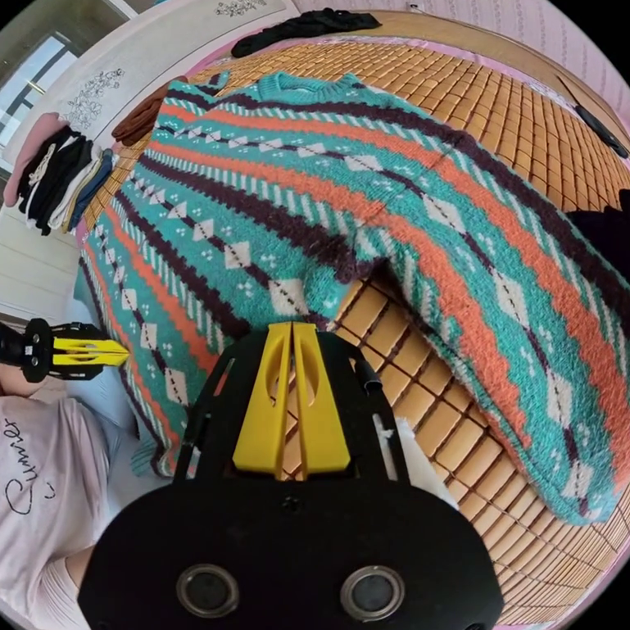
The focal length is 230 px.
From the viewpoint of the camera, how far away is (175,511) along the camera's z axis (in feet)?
0.116

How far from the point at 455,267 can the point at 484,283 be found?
0.027 metres

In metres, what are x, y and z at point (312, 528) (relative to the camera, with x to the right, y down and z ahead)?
(0.001, 0.046, 0.037)

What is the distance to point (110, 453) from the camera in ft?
1.168

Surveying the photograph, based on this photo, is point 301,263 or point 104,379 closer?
point 301,263

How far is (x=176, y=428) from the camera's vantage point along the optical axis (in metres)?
0.195

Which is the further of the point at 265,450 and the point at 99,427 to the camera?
the point at 99,427

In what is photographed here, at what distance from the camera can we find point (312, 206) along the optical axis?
203mm

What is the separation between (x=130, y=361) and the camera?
0.230 metres

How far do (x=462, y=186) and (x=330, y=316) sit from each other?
18.2 centimetres

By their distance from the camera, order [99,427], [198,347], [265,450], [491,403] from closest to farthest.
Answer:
[265,450] → [491,403] → [198,347] → [99,427]

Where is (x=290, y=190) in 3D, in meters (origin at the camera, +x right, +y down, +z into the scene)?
(-0.023, -0.128, 0.216)

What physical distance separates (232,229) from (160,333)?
140 mm

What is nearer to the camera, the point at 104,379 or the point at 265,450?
the point at 265,450

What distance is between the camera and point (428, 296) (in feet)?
0.493

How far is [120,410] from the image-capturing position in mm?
460

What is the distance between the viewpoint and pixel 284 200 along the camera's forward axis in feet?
0.704

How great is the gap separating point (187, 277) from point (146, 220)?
171 mm

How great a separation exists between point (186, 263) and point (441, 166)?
293 millimetres

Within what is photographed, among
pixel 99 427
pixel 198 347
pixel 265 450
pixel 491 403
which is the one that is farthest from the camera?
pixel 99 427

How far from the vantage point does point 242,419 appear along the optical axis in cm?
6.7

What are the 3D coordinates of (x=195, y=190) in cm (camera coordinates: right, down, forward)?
(-16.1, -17.5, 26.5)

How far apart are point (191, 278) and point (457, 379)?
26.2cm
